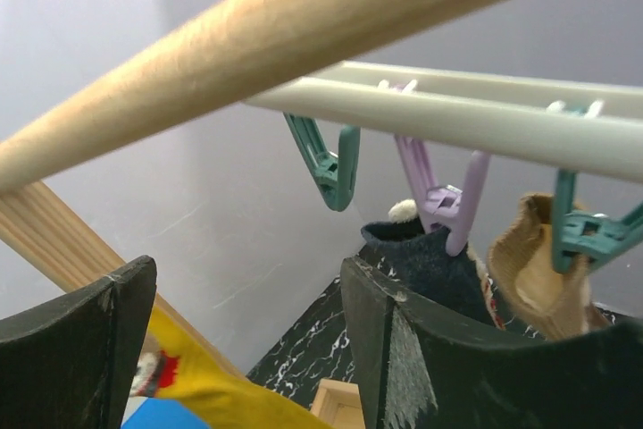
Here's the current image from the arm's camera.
1. Which way would a fan aimed from the beige sock at (x=548, y=297) at the teal clip at (x=333, y=169) push the air, left or right as seen by the camera?
Left.
2. A vertical partition drawn in the image halfway between the teal clip at (x=333, y=169) and the beige sock at (x=548, y=297) splits the picture in two. Which part holds the teal clip at (x=333, y=169): left or right?
Left.
3. If the image is read out row by row starting from the top, is the teal clip at (x=333, y=169) reached after the beige sock at (x=548, y=297)?
No.
